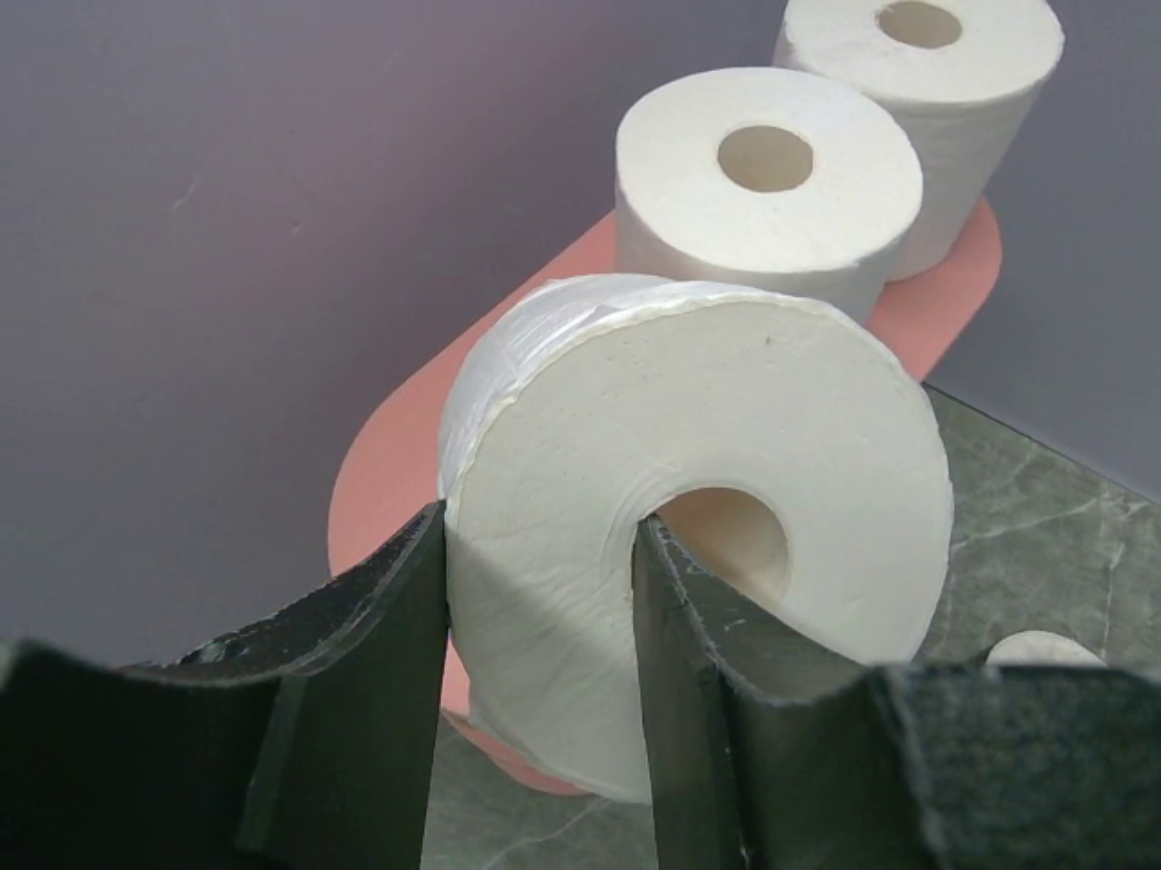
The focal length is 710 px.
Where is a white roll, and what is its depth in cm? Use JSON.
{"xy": [731, 145], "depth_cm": 26.7}
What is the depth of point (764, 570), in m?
0.156
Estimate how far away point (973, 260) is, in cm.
36.0
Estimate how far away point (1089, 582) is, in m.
0.642
